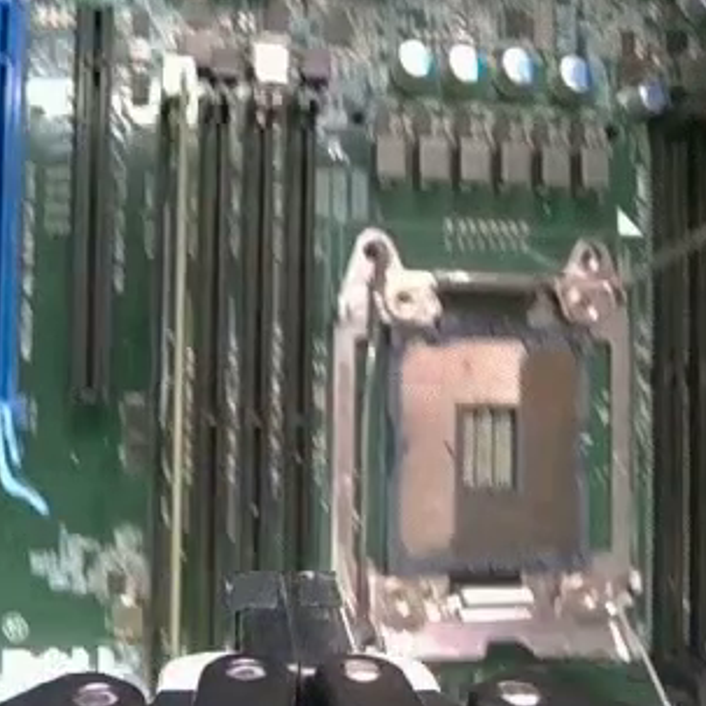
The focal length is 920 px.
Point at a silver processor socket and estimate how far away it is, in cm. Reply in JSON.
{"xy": [476, 453], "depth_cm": 22.2}
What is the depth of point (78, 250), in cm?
20.8
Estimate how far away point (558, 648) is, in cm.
21.2
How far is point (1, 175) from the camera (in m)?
0.204
